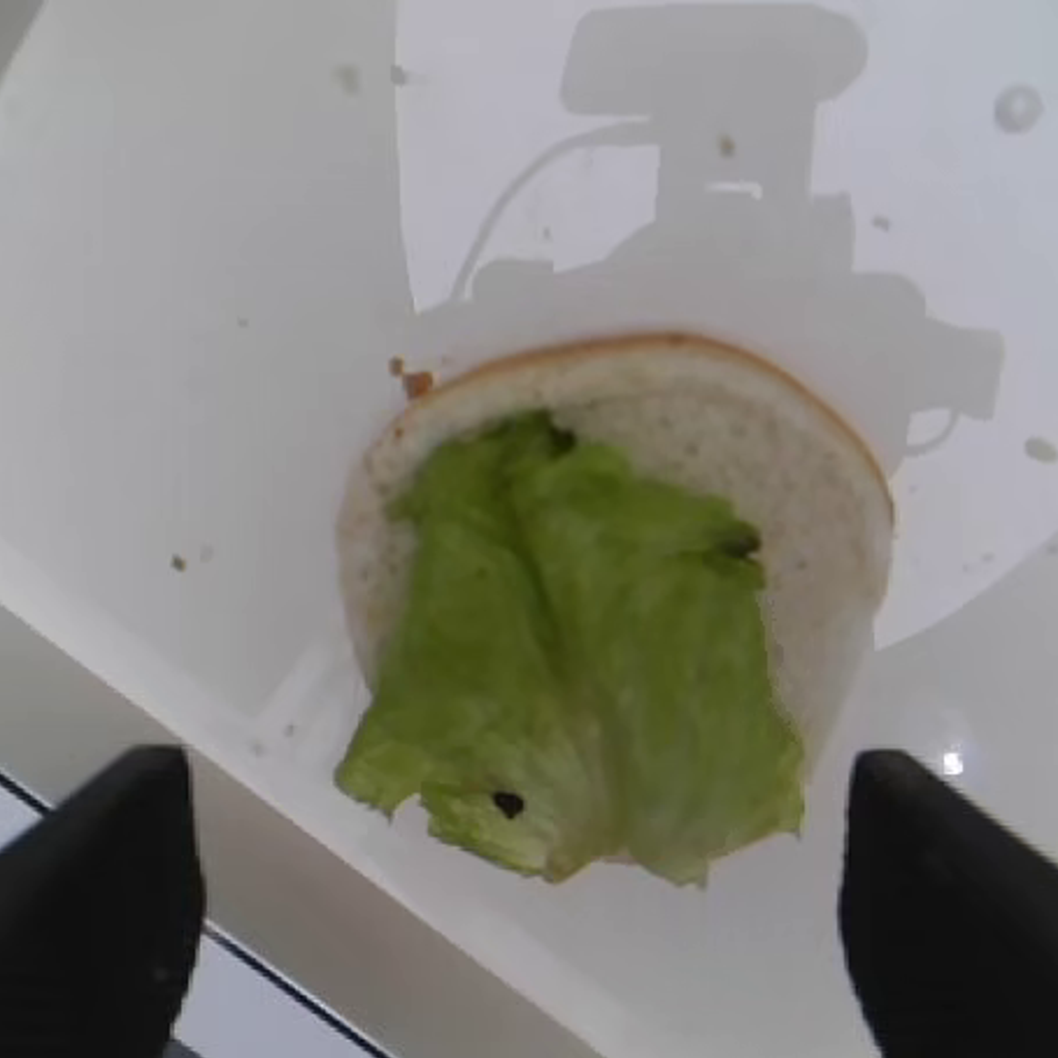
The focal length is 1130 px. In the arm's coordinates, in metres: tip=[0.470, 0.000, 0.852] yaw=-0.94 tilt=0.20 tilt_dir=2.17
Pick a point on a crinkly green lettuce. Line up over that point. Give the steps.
Crinkly green lettuce: at (577, 649)
Where the gripper would land: (586, 636)
Error right in the image ≈ -0.002 m
Error up in the image ≈ -0.004 m
Image right, in the arm's axes = (cos(yaw), sin(yaw)) = (cos(-0.94), sin(-0.94)) = (0.590, -0.808)
Image up, in the arm's axes = (-sin(yaw), cos(yaw)) = (0.808, 0.590)
Move = error right · image right + error up · image up = -0.002 · (0.590, -0.808) + (-0.004) · (0.808, 0.590) = (-0.004, -0.001) m
Goal = tip + move = (0.470, 0.000) + (-0.004, -0.001) = (0.466, -0.001) m
Length of the move = √((-0.004)² + (-0.001)²) = 0.004 m
Lined up to begin with (within 0.02 m)? 0.004 < 0.02, so yes
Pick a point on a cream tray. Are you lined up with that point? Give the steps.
Cream tray: at (124, 347)
Where the gripper would land: (586, 636)
Error right in the image ≈ -0.082 m
Error up in the image ≈ 0.032 m
Image right, in the arm's axes = (cos(yaw), sin(yaw)) = (cos(-0.94), sin(-0.94)) = (0.590, -0.808)
Image up, in the arm's axes = (-sin(yaw), cos(yaw)) = (0.808, 0.590)
Move = error right · image right + error up · image up = -0.082 · (0.590, -0.808) + 0.032 · (0.808, 0.590) = (-0.023, 0.085) m
Goal = tip + move = (0.470, 0.000) + (-0.023, 0.085) = (0.447, 0.085) m
Length of the move = √((-0.023)² + 0.085²) = 0.088 m
Lined up (within 0.02 m)? 0.088 ≥ 0.02, so no
